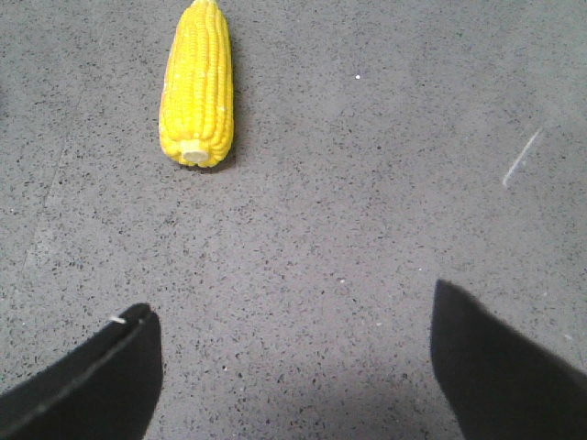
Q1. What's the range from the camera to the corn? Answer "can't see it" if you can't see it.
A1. Roughly 317 mm

